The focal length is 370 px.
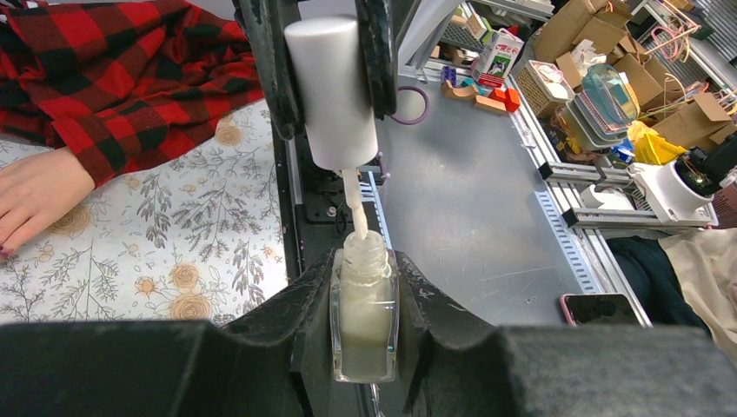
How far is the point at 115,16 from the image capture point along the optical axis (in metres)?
0.472

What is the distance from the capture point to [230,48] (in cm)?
56.7

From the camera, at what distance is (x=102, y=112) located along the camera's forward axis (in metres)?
0.428

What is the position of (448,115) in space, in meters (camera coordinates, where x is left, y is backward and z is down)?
(-0.160, -0.761, -0.197)

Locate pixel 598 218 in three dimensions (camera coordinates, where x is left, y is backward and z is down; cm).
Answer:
(-43.9, -71.3, 1.2)

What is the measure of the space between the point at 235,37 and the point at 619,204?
815 millimetres

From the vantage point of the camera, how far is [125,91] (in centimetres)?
47.9

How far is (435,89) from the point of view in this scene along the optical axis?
0.797 m

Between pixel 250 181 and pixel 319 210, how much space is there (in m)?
0.103

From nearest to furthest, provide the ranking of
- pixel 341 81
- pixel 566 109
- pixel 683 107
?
pixel 341 81, pixel 566 109, pixel 683 107

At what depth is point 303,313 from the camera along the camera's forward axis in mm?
86

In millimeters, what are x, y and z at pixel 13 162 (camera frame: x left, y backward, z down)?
(377, -391, -52)

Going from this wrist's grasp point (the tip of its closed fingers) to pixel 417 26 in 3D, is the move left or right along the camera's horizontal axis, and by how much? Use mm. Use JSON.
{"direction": "right", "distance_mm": 55}

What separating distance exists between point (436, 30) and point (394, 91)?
75.9 cm

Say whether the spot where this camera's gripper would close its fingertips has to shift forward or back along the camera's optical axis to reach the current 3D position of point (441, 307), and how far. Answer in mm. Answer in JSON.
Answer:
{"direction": "back", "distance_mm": 59}

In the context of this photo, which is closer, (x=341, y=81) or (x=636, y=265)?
(x=341, y=81)

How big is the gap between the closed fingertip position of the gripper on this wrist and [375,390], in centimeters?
32.6

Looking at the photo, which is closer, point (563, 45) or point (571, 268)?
point (571, 268)

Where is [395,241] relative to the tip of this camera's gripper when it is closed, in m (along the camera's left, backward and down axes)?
(-0.039, -0.397, 0.024)

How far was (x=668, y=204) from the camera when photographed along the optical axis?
79.9cm

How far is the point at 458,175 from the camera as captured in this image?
0.672 m

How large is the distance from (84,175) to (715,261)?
3.537 ft

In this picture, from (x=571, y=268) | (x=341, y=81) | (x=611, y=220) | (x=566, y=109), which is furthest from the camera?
(x=566, y=109)

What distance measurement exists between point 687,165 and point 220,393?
1.031 meters

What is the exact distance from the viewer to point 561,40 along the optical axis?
2.870 m

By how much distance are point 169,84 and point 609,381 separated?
1.966 feet

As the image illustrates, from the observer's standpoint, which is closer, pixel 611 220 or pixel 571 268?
pixel 571 268
